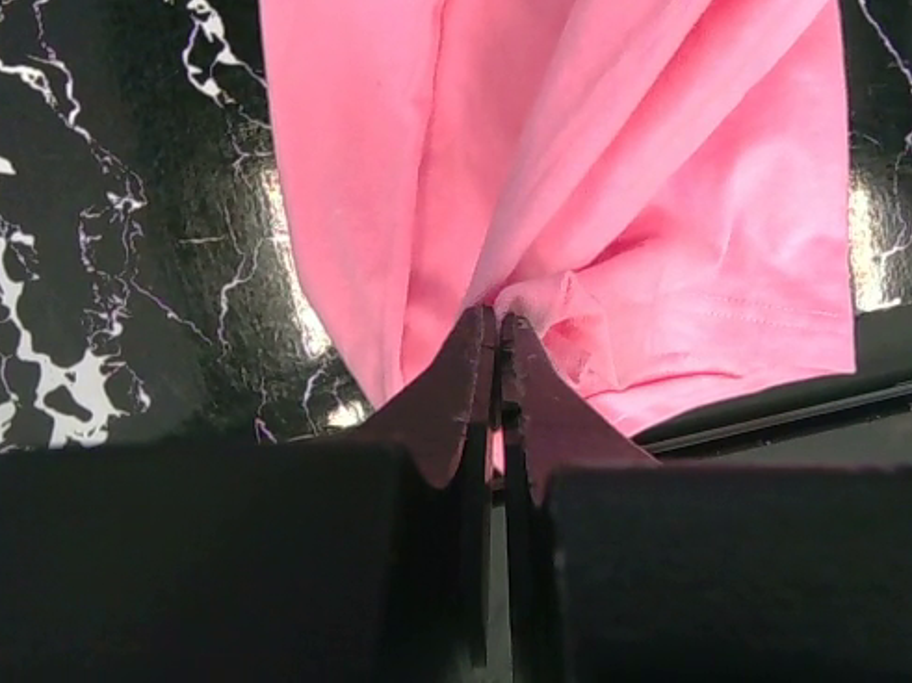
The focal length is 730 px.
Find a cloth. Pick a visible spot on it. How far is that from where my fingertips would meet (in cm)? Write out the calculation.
Where the fingertips would meet: at (500, 338), depth ≈ 14.9 cm
Cloth: at (550, 10), depth ≈ 25.1 cm
Forward = object depth - fingertip depth = 25.1 - 14.9 = 10.2 cm
Right of the fingertips ≈ 1.6 cm
Down from the fingertips ≈ -10.1 cm
Distance = √(forward² + right² + down²) = √(10.2² + 1.6² + (-10.1)²) = 14.4 cm
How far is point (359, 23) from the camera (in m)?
0.241
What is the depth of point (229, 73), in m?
0.251
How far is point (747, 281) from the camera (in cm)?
25.9
